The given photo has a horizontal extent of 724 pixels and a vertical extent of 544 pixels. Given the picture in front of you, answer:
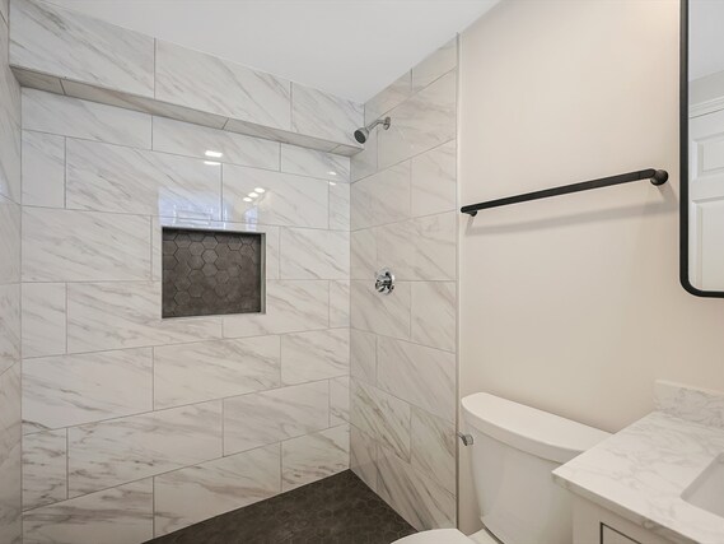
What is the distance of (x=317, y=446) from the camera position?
7.24 ft

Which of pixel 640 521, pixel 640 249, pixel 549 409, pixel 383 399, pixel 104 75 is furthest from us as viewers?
pixel 383 399

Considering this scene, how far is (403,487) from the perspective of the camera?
1.85 m

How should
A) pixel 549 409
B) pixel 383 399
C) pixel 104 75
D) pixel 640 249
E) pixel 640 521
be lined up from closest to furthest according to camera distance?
pixel 640 521 < pixel 640 249 < pixel 549 409 < pixel 104 75 < pixel 383 399

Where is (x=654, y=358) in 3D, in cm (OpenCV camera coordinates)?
(81, 24, 95)

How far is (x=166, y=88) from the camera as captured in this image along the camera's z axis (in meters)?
1.67

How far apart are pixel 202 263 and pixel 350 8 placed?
1.41 m

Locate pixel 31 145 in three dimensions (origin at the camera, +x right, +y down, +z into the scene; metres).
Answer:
(-1.39, -0.53, 1.56)

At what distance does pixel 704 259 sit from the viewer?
83 cm

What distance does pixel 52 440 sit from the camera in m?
1.58

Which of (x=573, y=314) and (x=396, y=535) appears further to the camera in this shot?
(x=396, y=535)

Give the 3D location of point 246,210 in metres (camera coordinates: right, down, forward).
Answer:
(-0.64, -0.34, 2.01)

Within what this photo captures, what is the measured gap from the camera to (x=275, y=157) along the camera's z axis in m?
2.11

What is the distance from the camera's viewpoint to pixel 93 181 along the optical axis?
65.5 inches

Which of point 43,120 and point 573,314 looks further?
point 43,120

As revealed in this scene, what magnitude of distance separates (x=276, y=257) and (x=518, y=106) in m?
1.44

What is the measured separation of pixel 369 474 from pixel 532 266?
5.29 ft

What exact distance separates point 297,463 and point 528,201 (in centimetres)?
192

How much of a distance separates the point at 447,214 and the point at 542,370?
0.76 meters

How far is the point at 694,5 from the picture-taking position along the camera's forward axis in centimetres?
84

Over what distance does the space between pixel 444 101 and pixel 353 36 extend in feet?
1.66

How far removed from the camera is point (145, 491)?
1745 millimetres

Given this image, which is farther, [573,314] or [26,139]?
[26,139]
